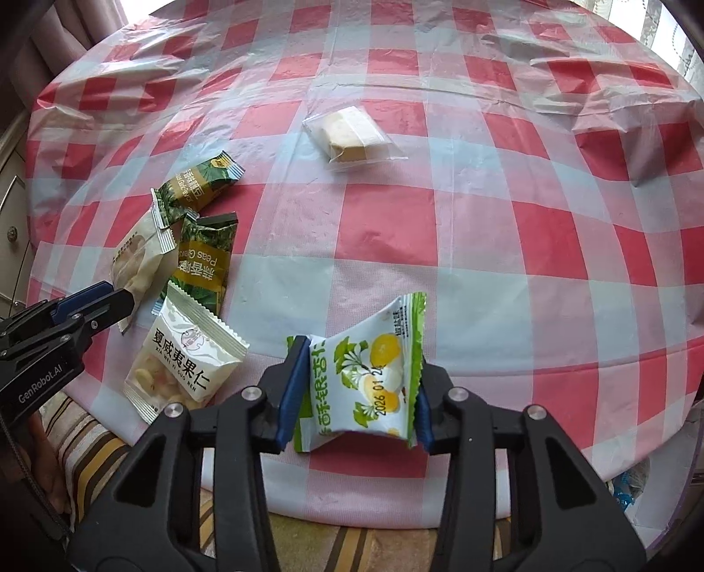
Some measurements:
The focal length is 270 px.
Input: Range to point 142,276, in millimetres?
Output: 138 millimetres.
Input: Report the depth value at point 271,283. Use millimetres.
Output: 144 millimetres or so.
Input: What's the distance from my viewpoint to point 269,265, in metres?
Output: Close to 0.148 metres.
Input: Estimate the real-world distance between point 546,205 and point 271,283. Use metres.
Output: Somewhere around 0.191 metres.
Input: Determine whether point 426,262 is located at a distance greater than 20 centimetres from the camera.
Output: No.
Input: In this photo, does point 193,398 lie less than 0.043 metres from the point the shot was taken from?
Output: No.
